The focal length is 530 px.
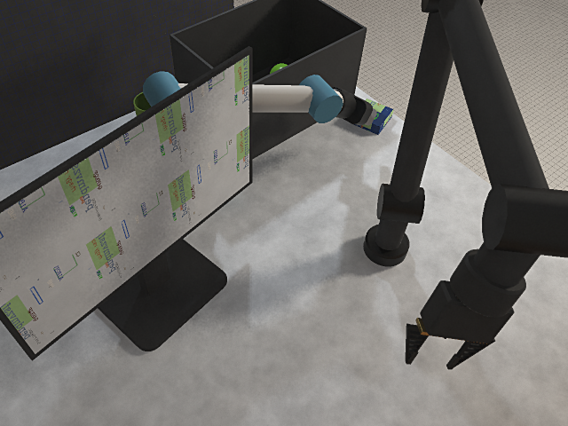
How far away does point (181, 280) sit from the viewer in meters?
1.047

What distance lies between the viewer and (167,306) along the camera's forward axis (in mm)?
1010

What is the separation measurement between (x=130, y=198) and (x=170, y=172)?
80mm

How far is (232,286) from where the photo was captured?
3.467ft

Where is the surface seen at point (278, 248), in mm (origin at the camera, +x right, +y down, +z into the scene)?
(-12, 74, 1120)

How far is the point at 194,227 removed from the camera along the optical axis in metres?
0.998

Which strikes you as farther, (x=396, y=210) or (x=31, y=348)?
(x=396, y=210)

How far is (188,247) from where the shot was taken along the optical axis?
1.098 m

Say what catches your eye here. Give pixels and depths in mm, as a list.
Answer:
- monitor (118,221): 805 mm

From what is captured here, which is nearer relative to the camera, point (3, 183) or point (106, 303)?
point (106, 303)

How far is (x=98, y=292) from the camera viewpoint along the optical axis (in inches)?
34.09

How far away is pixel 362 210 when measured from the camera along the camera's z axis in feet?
3.921

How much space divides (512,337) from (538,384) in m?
0.092

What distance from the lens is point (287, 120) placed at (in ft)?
4.183

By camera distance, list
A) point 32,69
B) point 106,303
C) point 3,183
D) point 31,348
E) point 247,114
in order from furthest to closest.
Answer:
point 32,69
point 3,183
point 106,303
point 247,114
point 31,348

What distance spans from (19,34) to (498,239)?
1335mm

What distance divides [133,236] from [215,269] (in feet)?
0.810

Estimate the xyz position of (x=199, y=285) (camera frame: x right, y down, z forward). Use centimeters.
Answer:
(-16.7, 14.2, 104.3)
